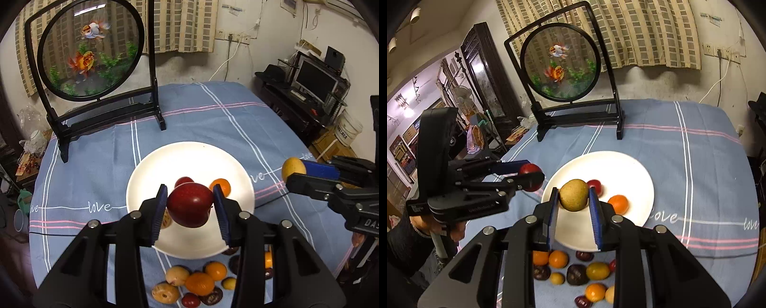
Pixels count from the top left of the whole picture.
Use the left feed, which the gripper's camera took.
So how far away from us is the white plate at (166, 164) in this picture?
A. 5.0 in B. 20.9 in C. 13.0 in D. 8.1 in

C

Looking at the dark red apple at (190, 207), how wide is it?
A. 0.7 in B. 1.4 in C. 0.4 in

B

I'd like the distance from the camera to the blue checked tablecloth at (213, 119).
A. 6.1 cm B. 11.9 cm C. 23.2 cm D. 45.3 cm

D

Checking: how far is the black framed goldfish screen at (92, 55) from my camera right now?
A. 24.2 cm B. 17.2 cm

A

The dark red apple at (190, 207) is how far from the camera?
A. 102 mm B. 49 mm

A

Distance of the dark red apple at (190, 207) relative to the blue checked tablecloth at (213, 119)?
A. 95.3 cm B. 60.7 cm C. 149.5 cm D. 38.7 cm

D

